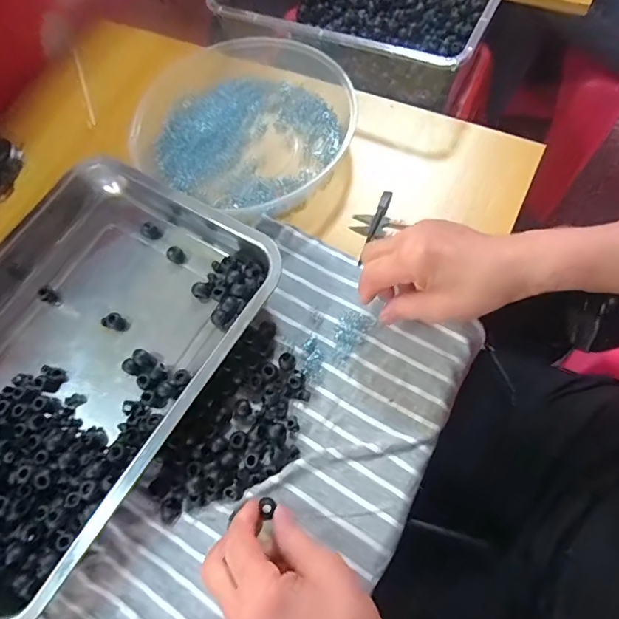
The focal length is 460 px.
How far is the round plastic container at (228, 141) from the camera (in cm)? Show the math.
Opposite edges: (153, 82), (334, 169)
Actual size ~ 21.4 cm
Size in pixels = sqrt((334 - 153)**2 + (169 - 82)**2) = 201 px
Depth = focal length * actual size / size in pixels = 460 * 21.4 / 201 = 49.0 cm
